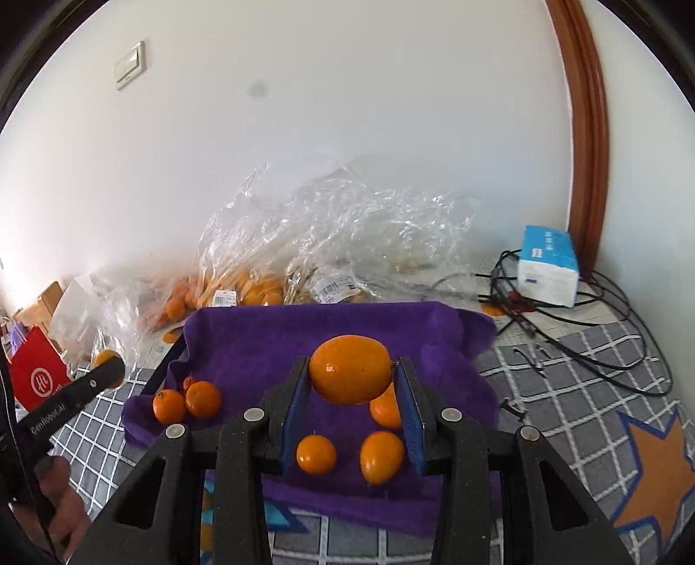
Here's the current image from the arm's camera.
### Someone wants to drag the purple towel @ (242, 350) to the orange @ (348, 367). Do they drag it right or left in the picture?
right

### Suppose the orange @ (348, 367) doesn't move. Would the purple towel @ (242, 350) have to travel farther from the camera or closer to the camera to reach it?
closer

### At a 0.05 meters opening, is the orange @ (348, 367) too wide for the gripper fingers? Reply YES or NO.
NO

